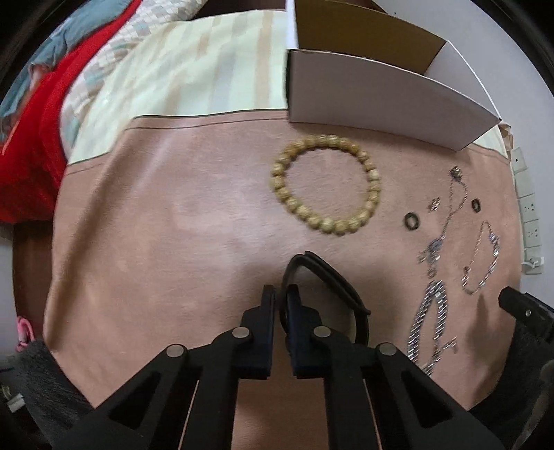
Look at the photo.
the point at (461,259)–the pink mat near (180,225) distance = 0.227 meters
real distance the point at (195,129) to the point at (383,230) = 0.162 meters
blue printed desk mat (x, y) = not in frame
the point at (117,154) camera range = 0.126 meters
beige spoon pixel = beige spoon not found
